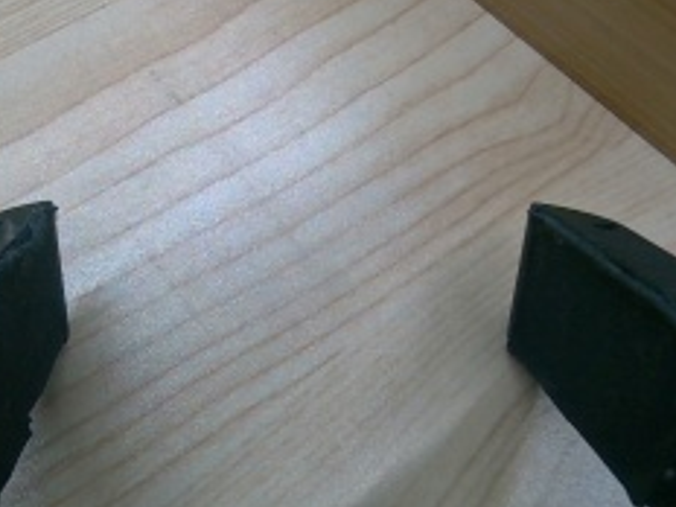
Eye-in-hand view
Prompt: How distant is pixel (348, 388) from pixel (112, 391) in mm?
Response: approximately 36 mm

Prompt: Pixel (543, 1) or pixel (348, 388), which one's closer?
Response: pixel (348, 388)

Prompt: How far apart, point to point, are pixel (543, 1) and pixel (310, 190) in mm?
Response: approximately 59 mm

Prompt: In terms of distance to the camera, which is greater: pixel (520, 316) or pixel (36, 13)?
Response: pixel (36, 13)

